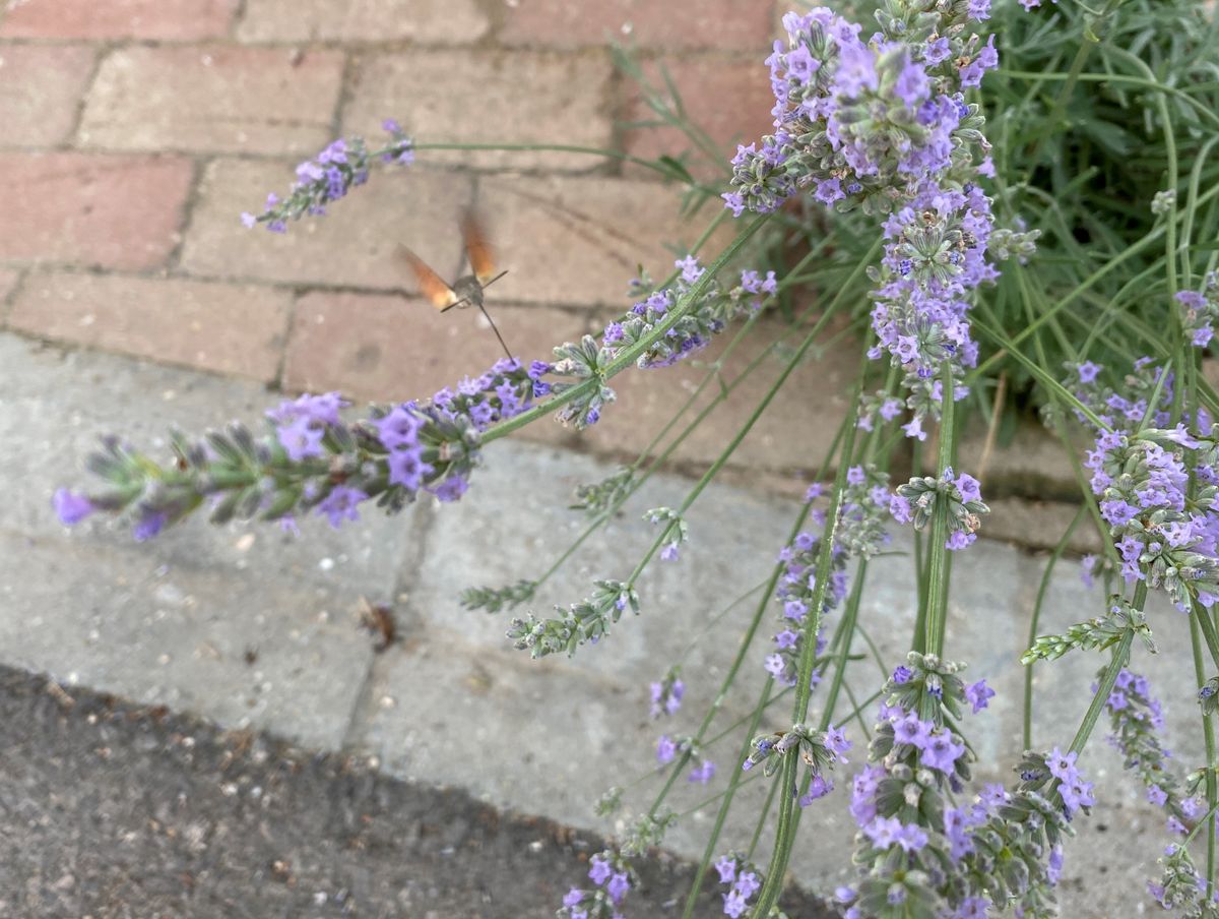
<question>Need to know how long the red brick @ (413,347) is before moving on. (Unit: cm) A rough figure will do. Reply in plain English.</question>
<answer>Estimated 17 centimetres.</answer>
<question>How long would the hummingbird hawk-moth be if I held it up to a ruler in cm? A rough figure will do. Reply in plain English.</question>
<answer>6 centimetres or so.</answer>
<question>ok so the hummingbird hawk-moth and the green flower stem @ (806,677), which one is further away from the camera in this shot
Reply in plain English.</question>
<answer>The hummingbird hawk-moth, it's more distant.</answer>
